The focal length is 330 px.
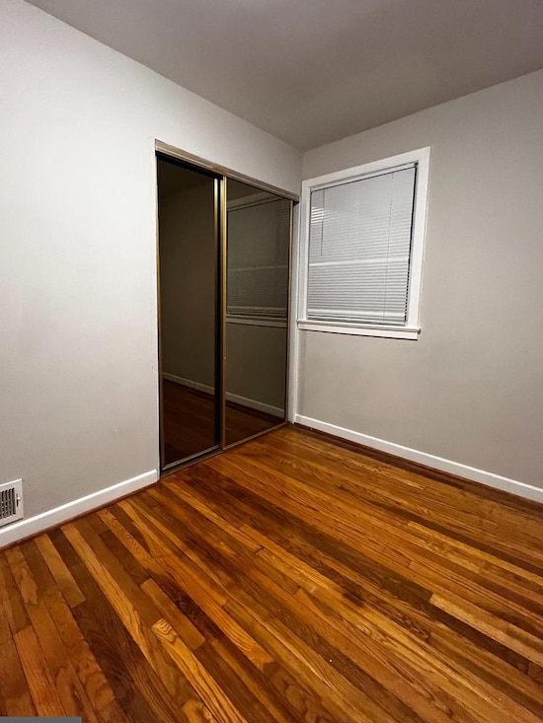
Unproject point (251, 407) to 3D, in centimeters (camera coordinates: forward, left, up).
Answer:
(318, 20, -43)

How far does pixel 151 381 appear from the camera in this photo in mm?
2217

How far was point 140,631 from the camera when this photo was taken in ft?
4.30

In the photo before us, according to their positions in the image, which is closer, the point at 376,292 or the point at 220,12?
the point at 220,12

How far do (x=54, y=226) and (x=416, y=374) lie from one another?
261 cm

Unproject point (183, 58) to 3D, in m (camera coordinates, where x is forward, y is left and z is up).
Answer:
(1.80, 0.52, 1.77)

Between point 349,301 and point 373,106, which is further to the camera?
point 349,301

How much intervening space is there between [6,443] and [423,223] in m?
2.99

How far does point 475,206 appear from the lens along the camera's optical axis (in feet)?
7.41

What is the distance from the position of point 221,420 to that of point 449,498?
5.63 ft

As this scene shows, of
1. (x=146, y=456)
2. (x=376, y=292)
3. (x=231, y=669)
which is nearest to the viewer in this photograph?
(x=231, y=669)

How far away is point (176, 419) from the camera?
323 cm

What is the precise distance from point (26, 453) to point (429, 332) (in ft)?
8.90

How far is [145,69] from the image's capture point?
187 centimetres

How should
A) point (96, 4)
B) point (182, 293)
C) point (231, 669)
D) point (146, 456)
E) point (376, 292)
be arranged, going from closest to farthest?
point (231, 669), point (96, 4), point (146, 456), point (376, 292), point (182, 293)

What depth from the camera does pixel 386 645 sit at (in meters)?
1.32

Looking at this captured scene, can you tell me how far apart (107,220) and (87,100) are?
618mm

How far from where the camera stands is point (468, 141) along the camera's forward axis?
87.1 inches

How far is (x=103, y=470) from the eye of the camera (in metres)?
2.04

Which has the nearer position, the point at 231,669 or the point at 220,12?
the point at 231,669

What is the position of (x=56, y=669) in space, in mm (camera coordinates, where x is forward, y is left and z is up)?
(1164, 727, -1033)

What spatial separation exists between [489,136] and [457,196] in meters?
0.38

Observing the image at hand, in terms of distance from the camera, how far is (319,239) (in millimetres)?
3060
